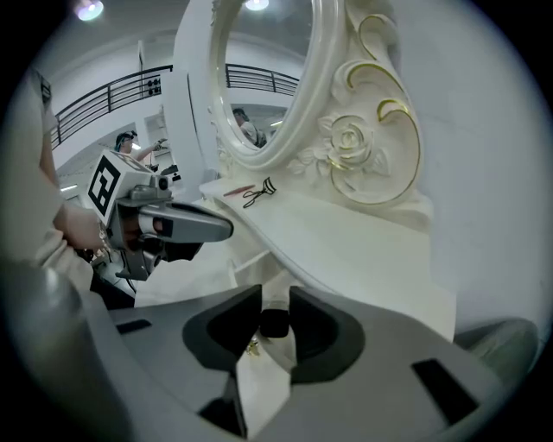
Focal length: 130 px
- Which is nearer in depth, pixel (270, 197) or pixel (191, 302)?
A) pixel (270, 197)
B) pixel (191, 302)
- B
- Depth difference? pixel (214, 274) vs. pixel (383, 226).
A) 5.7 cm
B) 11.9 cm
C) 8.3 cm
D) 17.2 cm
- C
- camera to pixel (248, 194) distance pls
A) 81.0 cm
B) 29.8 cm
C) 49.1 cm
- B
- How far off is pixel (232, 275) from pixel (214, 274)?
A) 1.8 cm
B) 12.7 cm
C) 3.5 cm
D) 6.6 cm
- B
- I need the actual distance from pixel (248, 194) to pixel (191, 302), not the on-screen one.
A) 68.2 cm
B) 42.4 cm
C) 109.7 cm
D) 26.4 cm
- D
